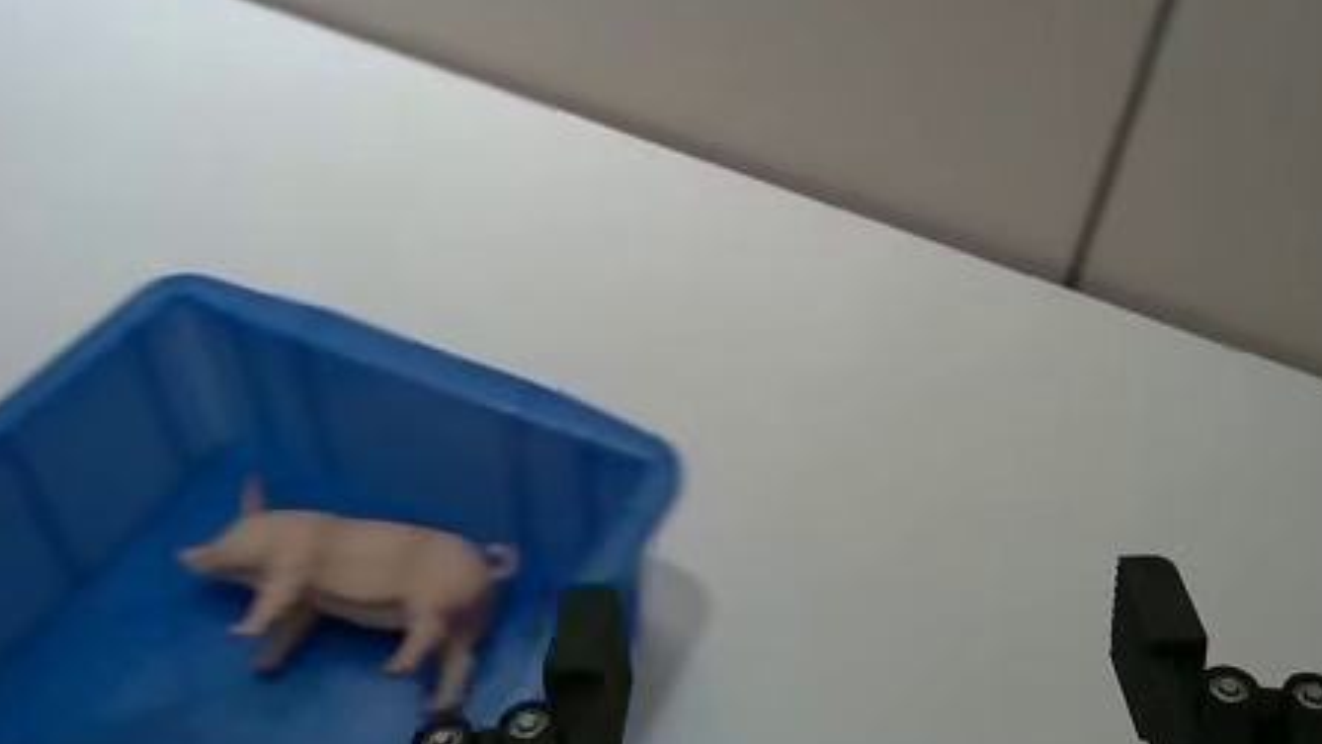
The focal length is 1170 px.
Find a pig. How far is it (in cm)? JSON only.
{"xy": [422, 585], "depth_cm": 33.9}
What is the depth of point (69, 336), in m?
0.433
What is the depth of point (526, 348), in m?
0.457
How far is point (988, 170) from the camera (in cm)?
51.3
